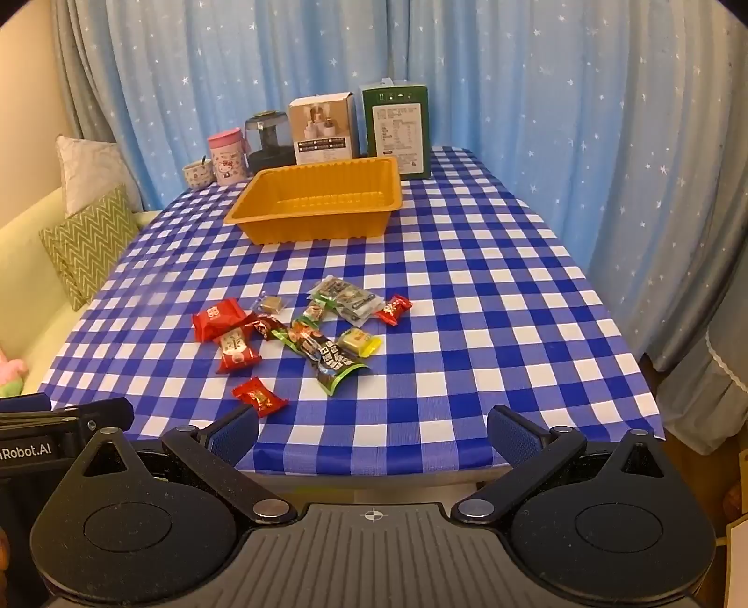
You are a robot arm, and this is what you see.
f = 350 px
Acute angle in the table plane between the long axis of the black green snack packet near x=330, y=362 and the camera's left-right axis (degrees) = 46
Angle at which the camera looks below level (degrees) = 41
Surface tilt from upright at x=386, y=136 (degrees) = 1
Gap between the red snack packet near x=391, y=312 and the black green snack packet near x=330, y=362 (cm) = 6.4
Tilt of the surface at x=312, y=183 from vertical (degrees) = 8
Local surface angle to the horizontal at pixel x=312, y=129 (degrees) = 88
